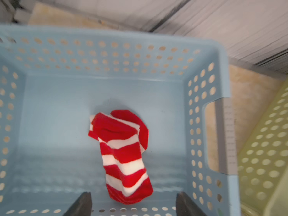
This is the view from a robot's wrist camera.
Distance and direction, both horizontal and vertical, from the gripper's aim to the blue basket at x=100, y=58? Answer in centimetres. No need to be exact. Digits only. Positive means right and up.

[-4, +8]

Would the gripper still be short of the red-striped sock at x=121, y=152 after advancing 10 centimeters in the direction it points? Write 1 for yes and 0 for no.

0

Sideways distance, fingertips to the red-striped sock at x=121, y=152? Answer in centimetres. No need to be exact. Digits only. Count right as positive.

-1

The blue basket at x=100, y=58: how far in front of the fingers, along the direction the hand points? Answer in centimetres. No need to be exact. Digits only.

14

